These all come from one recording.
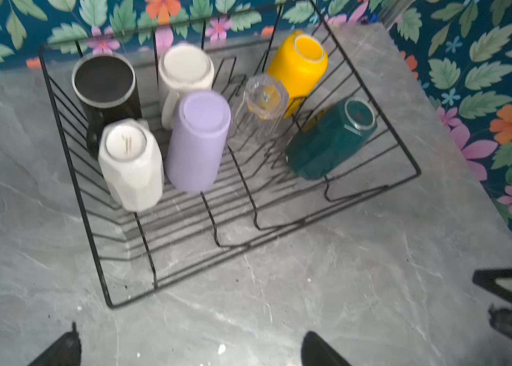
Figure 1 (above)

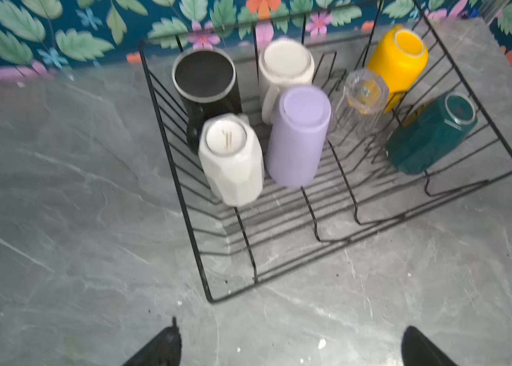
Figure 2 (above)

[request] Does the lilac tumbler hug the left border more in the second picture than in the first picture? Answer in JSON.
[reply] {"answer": "no"}
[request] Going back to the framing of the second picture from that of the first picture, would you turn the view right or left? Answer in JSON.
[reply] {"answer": "left"}
